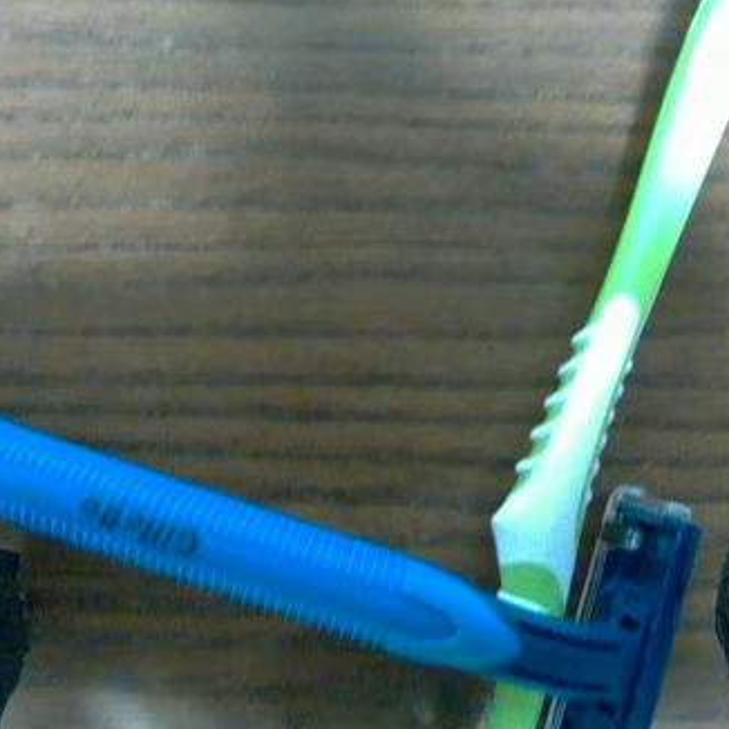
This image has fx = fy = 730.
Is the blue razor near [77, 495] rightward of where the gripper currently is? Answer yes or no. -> No.
